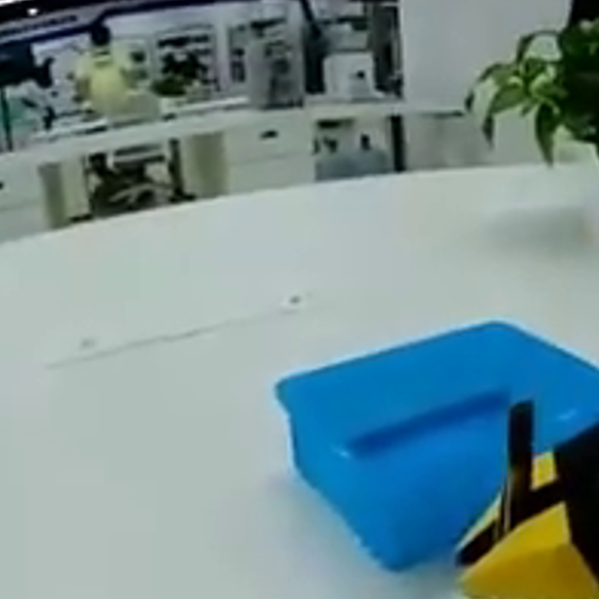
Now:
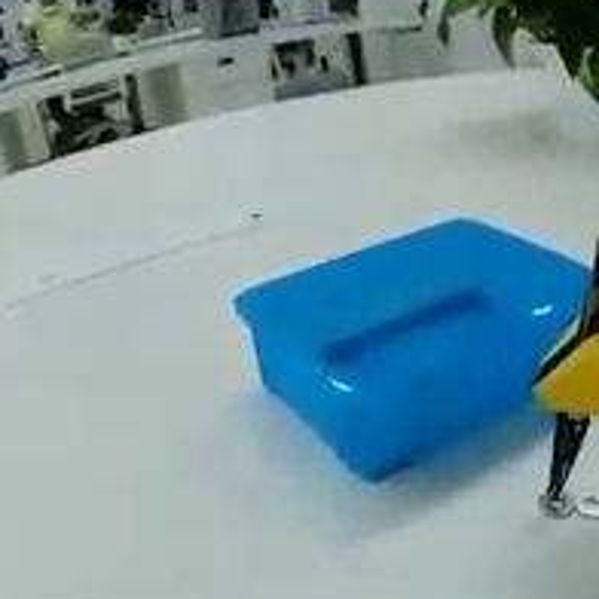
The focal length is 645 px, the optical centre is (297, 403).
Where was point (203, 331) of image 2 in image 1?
[238, 411]
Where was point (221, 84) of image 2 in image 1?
[263, 156]
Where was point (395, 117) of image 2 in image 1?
[434, 208]
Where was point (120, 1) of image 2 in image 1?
[170, 62]
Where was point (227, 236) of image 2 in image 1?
[265, 317]
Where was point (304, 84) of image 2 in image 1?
[344, 162]
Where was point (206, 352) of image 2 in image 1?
[240, 433]
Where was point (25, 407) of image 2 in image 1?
[59, 468]
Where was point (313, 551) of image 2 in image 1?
out of view
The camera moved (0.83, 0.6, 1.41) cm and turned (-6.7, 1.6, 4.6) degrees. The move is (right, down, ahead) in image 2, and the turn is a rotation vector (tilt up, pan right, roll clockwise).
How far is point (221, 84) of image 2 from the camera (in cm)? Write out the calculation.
Match in image 1: (263, 156)
Lens distortion: too large to triangulate
Depth by eye ≈ 249.0 cm
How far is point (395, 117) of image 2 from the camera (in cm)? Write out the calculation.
Match in image 1: (434, 208)
Lens distortion: too large to triangulate
Depth by eye ≈ 85.5 cm
